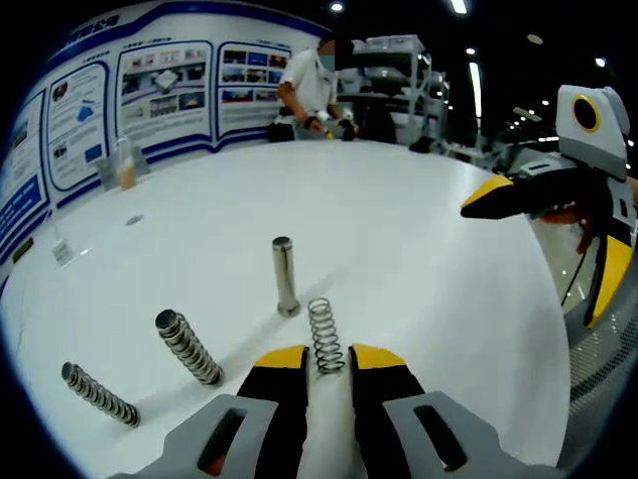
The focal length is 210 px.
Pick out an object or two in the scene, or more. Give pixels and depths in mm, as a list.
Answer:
- bare upright pin [286,277]: 128 mm
- spring [322,332]: 131 mm

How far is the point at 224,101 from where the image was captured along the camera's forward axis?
1.686 meters

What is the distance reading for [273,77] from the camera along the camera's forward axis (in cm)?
192.4

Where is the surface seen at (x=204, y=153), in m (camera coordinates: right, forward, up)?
(-1.162, 1.814, 0.869)

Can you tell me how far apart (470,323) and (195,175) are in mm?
655

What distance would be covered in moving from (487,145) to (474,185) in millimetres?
5563

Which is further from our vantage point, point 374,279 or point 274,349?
point 374,279

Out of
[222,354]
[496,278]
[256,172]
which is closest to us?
[222,354]

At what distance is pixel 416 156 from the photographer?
92.6 centimetres

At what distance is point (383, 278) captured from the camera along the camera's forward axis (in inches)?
7.08

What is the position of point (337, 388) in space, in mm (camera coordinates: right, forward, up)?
(10, 98, -83)

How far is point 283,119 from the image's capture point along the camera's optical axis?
4.130ft

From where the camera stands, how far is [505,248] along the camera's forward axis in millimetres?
226

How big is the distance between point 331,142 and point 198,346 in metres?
1.250

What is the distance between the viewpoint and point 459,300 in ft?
0.501

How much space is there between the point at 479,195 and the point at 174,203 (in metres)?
0.442

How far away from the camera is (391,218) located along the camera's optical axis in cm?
28.7

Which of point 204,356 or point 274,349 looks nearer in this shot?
point 204,356
